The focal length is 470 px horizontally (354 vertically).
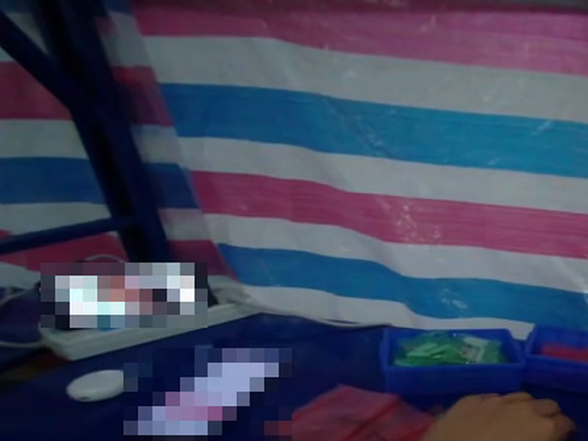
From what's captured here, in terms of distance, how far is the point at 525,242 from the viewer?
55.1 cm

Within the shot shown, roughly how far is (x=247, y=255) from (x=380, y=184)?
10.65 inches

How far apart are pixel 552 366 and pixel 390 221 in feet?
0.997

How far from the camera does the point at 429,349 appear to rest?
46.8 centimetres

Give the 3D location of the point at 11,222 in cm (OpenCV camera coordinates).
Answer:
(-37.7, 2.3, 90.2)

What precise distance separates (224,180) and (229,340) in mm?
287

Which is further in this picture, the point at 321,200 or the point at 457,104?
the point at 321,200

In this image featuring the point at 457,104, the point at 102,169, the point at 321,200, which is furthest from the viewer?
the point at 102,169

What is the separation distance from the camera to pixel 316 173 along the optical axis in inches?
25.23

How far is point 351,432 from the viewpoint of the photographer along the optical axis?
1.249ft

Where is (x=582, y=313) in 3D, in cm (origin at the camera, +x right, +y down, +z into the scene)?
(34.5, 14.0, 51.0)

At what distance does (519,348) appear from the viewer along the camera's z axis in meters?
0.435

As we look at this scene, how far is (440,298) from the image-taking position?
602 millimetres

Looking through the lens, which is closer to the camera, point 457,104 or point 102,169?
point 457,104

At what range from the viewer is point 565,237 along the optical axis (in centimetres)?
52.8

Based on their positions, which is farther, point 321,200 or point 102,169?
point 102,169

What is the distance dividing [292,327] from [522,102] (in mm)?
492

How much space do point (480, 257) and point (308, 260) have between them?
0.250 metres

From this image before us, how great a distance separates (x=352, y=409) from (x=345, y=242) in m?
0.307

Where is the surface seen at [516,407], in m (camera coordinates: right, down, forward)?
(0.148, 0.173, 0.289)

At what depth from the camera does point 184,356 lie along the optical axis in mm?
648

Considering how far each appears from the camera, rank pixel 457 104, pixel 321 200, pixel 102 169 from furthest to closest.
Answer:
pixel 102 169 → pixel 321 200 → pixel 457 104

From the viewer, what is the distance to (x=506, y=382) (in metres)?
0.405
